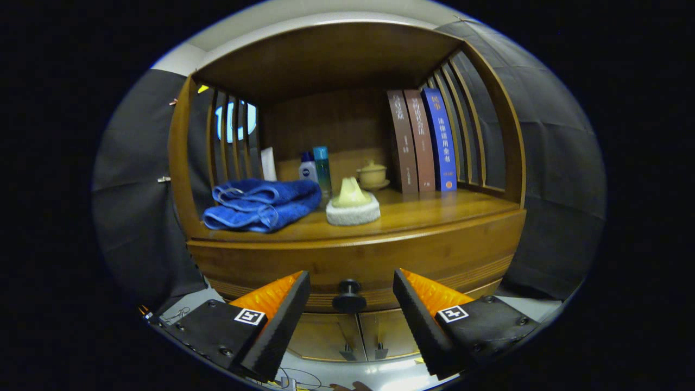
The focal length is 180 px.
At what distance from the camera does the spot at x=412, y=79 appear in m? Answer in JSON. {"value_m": 0.377}
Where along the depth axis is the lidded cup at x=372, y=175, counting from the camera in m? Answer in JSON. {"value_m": 0.421}
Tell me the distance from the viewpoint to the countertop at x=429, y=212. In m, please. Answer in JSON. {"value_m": 0.233}
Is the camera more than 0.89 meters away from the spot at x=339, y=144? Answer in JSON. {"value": false}
